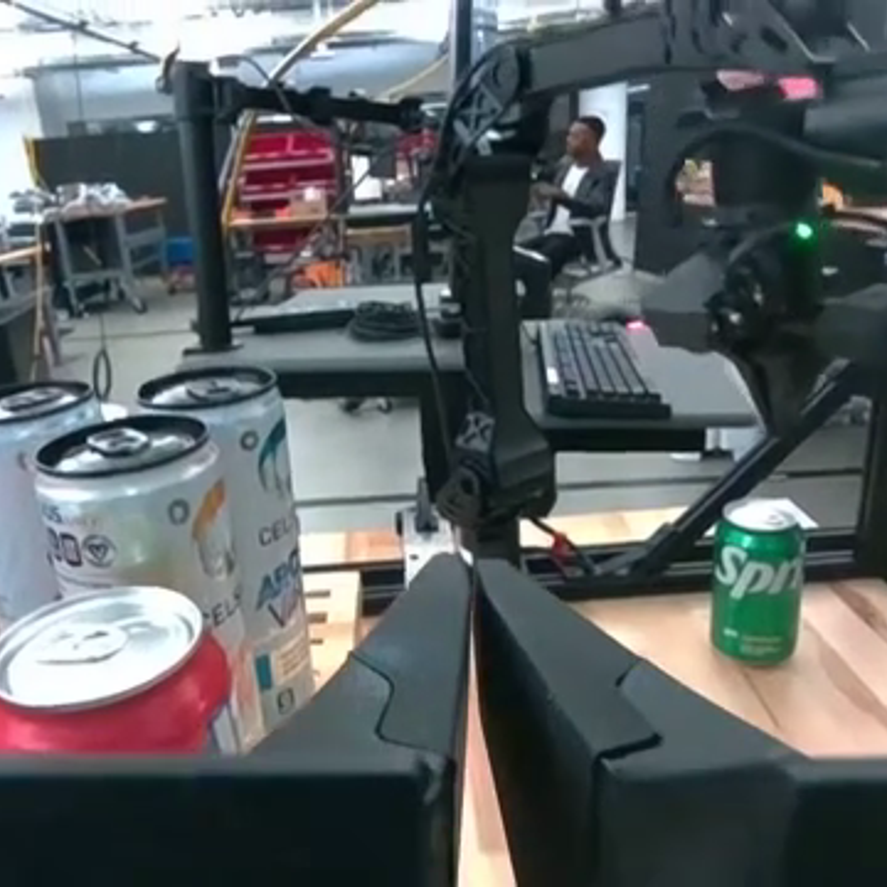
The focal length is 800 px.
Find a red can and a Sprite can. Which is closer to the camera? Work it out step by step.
Red can: pixel (107, 673), depth ≈ 19.1 cm
Sprite can: pixel (760, 545), depth ≈ 59.2 cm
Comparison: 19.1 < 59.2
Closer to the camera: red can
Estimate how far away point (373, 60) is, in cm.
441.4
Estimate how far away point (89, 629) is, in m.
0.210
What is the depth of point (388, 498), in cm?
288.6
